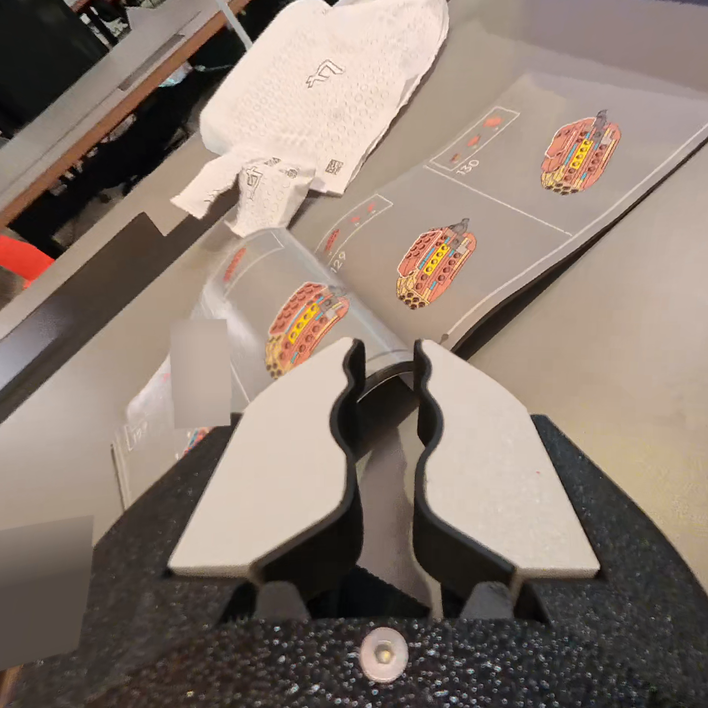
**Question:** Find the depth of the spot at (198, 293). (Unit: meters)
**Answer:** 0.309 m

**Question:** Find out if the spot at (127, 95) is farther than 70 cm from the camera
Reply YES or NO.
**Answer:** YES

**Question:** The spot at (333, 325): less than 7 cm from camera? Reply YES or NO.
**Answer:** NO

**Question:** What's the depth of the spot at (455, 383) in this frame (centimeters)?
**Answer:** 10.2 cm

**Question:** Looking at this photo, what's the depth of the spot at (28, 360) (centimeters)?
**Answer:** 38.2 cm

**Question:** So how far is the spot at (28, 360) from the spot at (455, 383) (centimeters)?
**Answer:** 41.7 cm

